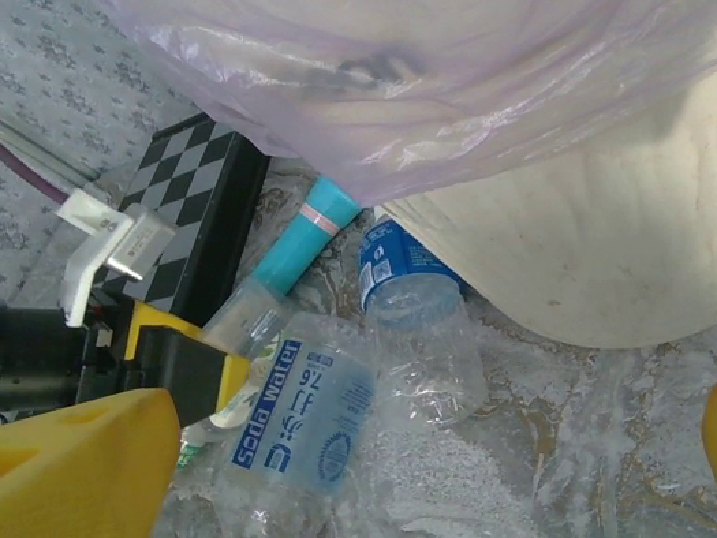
Q: lateral offset of the blue-capped bottle at [432, 381] from the end effector's fingertips.
=> left 0.3 cm
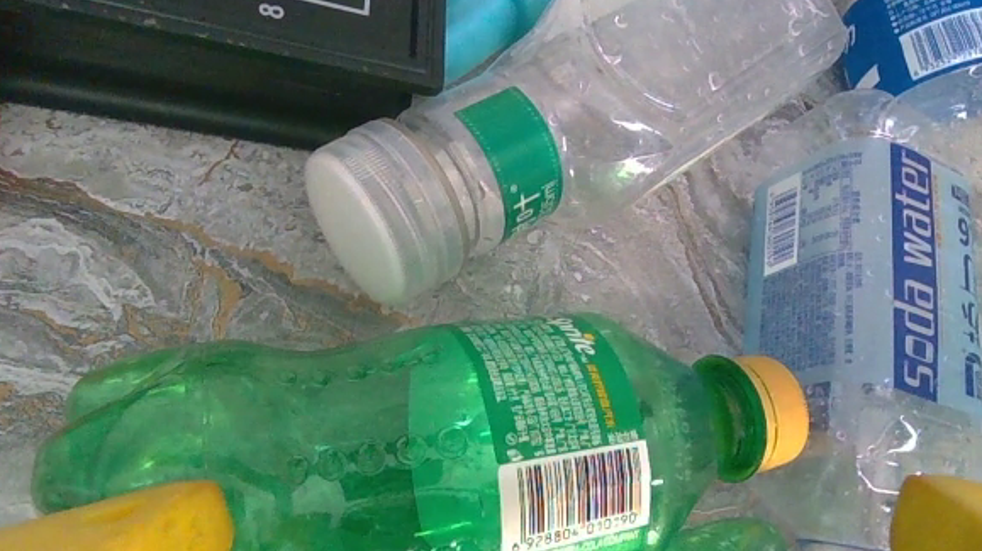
Q: lateral offset of the green bottle at [445, 477] from the end effector's fingertips.
=> left 1.8 cm
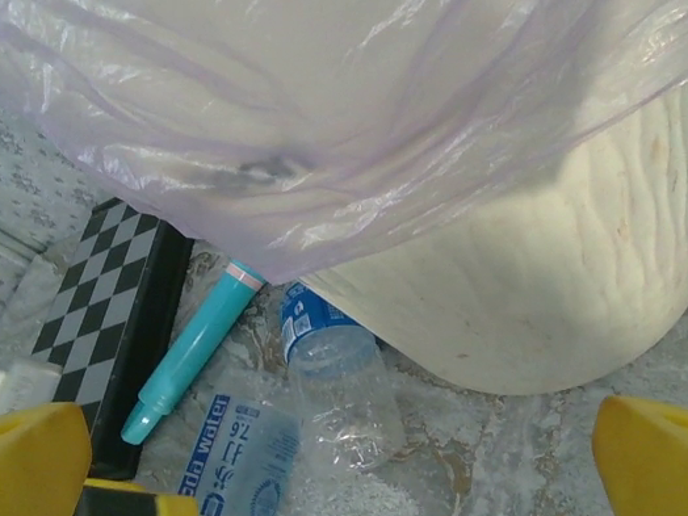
Q: lateral offset of the blue-labelled bottle at [353, 431] from the end effector's fingertips.
=> right 1.0 cm
